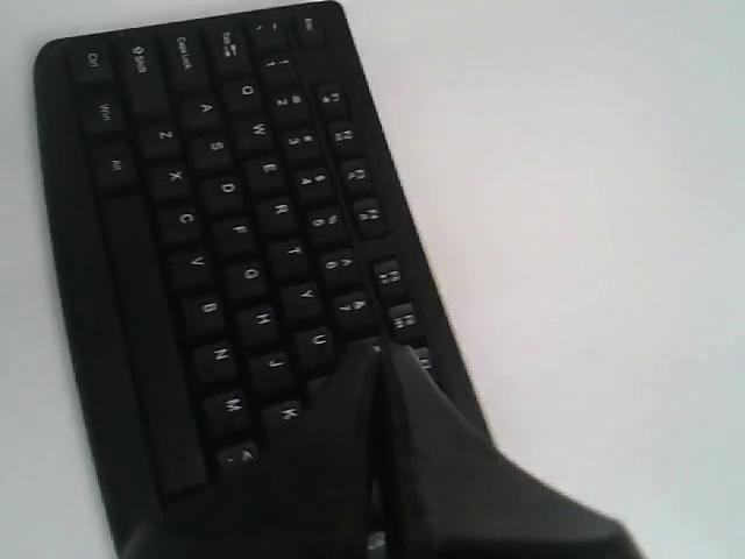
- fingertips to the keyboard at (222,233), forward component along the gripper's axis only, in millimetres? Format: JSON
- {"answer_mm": 122}
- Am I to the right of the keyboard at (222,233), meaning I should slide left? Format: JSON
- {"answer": true}
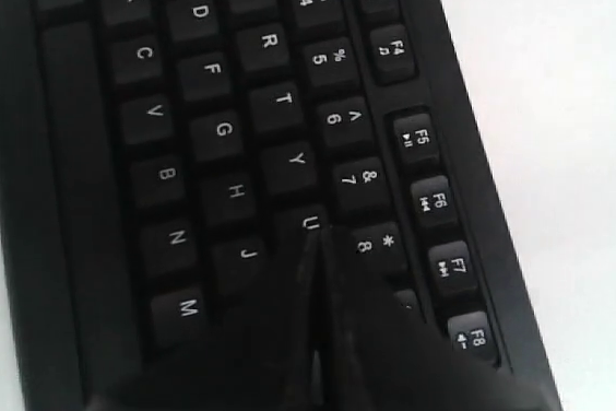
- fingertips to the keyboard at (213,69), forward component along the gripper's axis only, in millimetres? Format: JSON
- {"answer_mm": 59}
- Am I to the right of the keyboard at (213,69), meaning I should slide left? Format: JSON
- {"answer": true}
